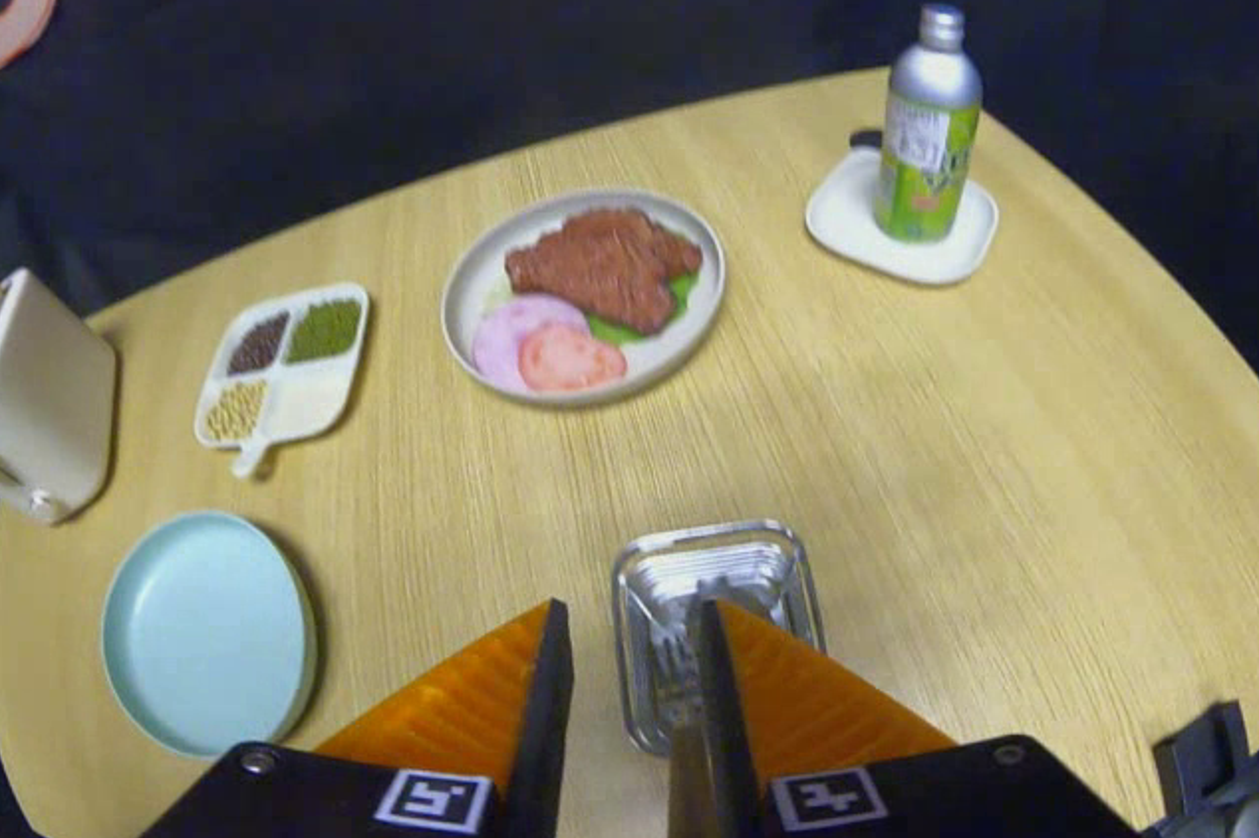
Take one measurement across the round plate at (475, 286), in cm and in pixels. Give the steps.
Physical span ≈ 20.8 cm
Edges: (446, 332), (725, 263)
Span in the image = √((725 - 446)² + (332 - 263)²) = 287 px
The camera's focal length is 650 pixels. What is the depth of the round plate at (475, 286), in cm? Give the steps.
Distance = focal length · physical span / span in the image = 650 · 20.8 / 287 = 47.1 cm
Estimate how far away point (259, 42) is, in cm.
51.6
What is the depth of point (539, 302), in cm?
45.8
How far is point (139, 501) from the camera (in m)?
0.427
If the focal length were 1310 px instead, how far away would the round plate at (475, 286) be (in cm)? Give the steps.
Distance = focal length · physical span / span in the image = 1310 · 20.8 / 287 = 94.9 cm
